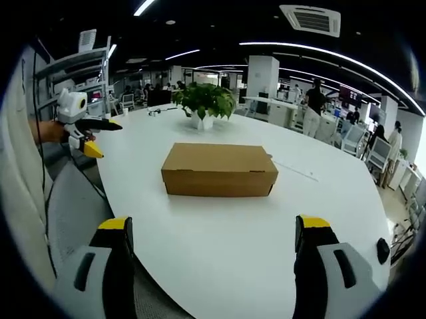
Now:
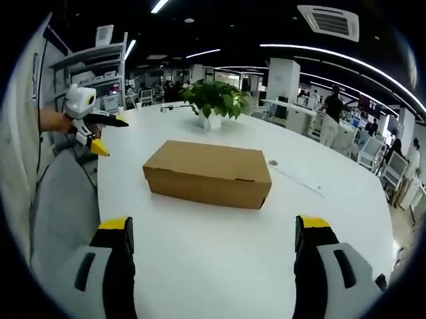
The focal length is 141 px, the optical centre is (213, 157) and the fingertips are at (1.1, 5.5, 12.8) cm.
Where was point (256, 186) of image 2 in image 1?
[264, 176]
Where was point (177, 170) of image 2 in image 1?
[196, 169]
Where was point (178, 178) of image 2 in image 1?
[195, 176]
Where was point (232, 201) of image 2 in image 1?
[244, 192]
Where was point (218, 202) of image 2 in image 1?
[231, 194]
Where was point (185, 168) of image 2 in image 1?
[200, 167]
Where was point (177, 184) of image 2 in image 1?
[195, 182]
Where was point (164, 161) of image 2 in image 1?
[178, 162]
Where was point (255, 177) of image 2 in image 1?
[264, 168]
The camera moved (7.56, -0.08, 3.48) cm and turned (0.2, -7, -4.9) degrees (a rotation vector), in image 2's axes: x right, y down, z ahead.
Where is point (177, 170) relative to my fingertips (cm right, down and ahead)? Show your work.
Match in image 1: (196, 169)
Lens distortion: small
Without the rotation = (196, 169) rotated by (-0.2, 7, 4.9) degrees = (212, 169)
Disparity in x = 212 − 177 = 35 px
Pixels from centre = 212 − 213 = -1 px
Depth = (focal length × move right − pixels from centre × move ahead) / disparity = (141 × 7.56 − (-1) × 3.48) / 35 = (1065.96 − (-3.48)) / 35 = 1069.44 / 35 = 30.6 cm
Right of the camera ≈ -8.1 cm
Down from the camera ≈ 2.9 cm
From the fingertips = (right, down, depth) − fingertips = (-8.1, 2.9, 30.6) − (1.1, 5.5, 12.8) = (-9.2, -2.6, 17.8) cm
Would closing now pinch that exact spot? no
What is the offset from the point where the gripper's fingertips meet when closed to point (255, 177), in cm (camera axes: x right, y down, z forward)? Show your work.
Match in image 1: (264, 168)
Lens distortion: small
Without the rotation = (264, 168) rotated by (-0.2, 7, 4.9) degrees = (283, 174)
Disparity in x = 283 − 255 = 28 px
Pixels from centre = 283 − 213 = 70 px
Depth = (focal length × move right − pixels from centre × move ahead) / disparity = (141 × 7.56 − 70 × 3.48) / 28 = (1065.96 − 243.6) / 28 = 822.36 / 28 = 29.4 cm
Right of the camera ≈ 9.2 cm
Down from the camera ≈ 4.5 cm
From the fingertips = (right, down, depth) − fingertips = (9.2, 4.5, 29.4) − (1.1, 5.5, 12.8) = (8.1, -1.0, 16.6) cm
Would closing now pinch that exact spot? no
